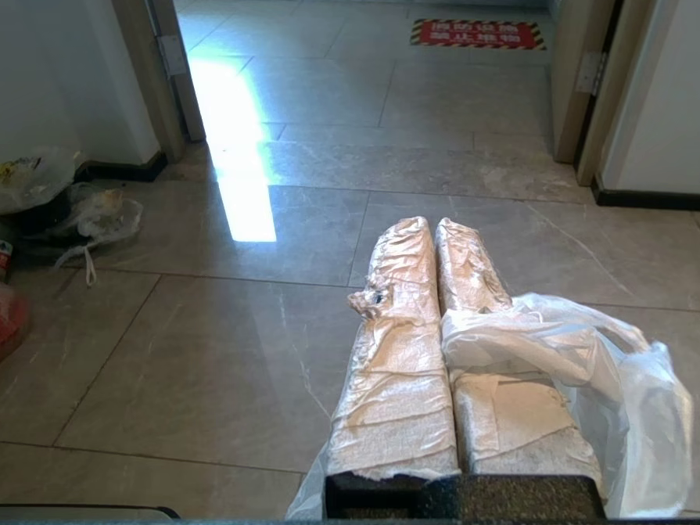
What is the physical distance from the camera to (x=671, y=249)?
113.5 cm

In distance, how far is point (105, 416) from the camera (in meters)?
0.886

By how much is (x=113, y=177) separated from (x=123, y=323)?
1.970ft

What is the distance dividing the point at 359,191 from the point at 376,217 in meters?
0.134

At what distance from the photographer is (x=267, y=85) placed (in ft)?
6.453

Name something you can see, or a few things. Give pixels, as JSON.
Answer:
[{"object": "trash bag", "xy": [590, 372]}]

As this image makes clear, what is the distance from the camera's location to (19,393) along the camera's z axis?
93.1 cm

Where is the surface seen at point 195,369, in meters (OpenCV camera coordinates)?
(-0.283, 0.199, 0.950)

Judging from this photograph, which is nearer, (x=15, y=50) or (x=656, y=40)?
(x=656, y=40)

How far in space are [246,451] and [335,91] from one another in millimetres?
1447

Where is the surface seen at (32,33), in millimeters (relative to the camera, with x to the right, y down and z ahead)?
(-741, -536, 1231)

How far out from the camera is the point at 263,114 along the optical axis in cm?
176.8

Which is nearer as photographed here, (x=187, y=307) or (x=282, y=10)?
(x=187, y=307)

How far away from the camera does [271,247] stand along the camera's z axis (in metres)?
1.208

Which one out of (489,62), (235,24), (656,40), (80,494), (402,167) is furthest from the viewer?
(235,24)

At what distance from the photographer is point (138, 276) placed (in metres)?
1.153

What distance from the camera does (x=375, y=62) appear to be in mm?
2134

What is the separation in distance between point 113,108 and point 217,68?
0.889 meters
